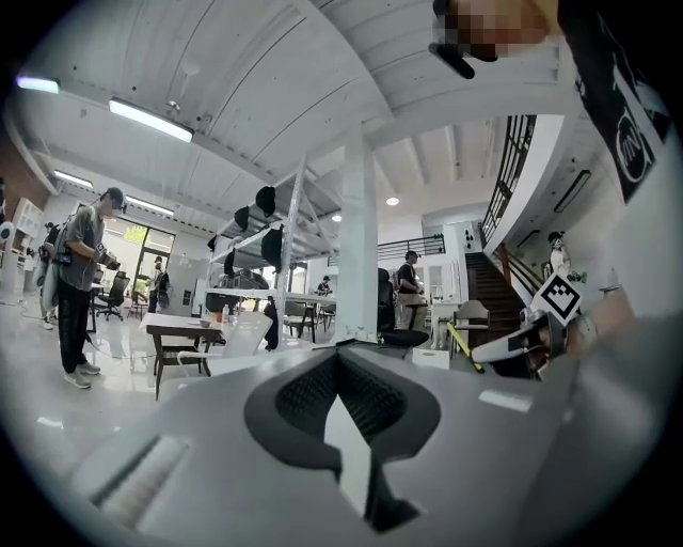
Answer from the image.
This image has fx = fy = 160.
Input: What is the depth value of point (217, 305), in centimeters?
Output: 220.3 centimeters, roughly.
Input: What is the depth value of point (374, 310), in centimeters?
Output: 116.8 centimeters, roughly.
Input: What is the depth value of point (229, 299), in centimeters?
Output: 239.0 centimeters, roughly.
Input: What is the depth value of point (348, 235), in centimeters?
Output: 120.7 centimeters, roughly.
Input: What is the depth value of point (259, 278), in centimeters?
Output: 168.5 centimeters, roughly.
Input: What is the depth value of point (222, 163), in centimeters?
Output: 194.3 centimeters, roughly.
